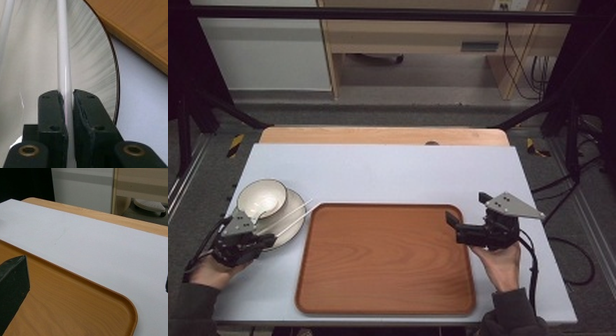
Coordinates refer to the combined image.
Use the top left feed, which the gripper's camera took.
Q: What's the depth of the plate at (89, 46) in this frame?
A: 141 millimetres
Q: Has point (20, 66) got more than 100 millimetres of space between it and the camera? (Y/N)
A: Y
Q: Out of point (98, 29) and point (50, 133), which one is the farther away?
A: point (98, 29)
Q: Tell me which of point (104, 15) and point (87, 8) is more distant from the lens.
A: point (104, 15)
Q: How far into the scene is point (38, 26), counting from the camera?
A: 159 millimetres
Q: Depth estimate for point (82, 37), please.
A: 144 millimetres
